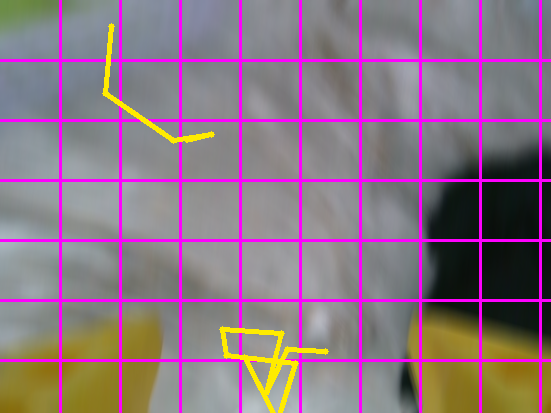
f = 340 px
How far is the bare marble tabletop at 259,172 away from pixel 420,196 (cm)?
About 16.2 centimetres apart.
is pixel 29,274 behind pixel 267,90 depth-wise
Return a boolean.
false
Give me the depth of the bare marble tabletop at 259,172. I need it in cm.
26.2 centimetres or so.
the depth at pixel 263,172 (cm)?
It's roughly 26.3 centimetres from the lens.
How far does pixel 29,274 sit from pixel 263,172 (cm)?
Approximately 16.6 centimetres.
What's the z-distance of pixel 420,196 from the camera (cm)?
Roughly 32.1 centimetres.
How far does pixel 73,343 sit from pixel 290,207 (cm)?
Around 20.6 centimetres, point to point.
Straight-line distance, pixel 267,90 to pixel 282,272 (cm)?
It's about 14.5 centimetres.
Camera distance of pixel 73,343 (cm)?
Pixel 73,343 sits about 7.2 centimetres away.
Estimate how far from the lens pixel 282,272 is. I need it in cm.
26.1 centimetres from the camera.
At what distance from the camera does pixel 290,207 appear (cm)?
Its depth is about 26.9 centimetres.
